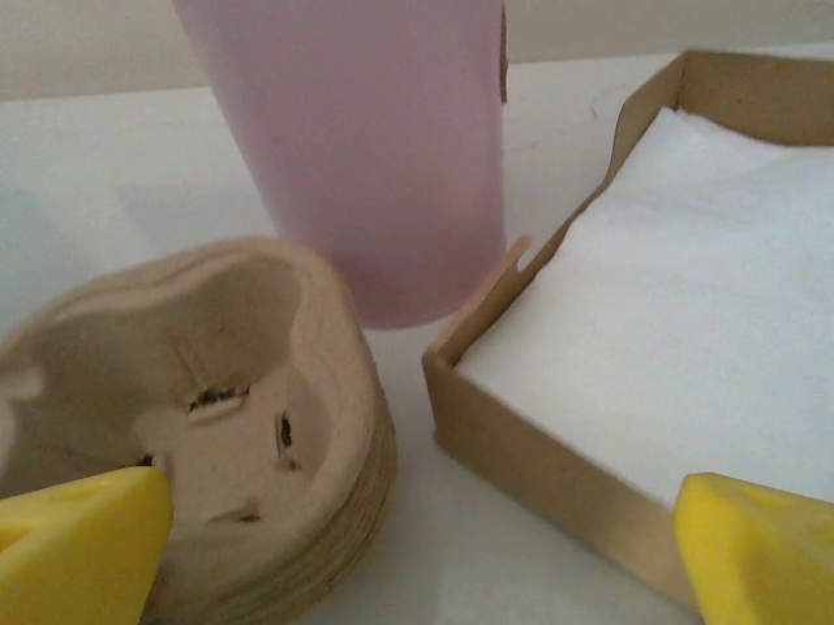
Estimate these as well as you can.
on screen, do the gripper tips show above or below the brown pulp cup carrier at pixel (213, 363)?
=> below
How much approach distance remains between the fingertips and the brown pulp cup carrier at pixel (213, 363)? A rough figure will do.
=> 6 cm
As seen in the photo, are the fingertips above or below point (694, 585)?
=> above
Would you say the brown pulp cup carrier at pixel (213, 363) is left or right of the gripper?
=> left
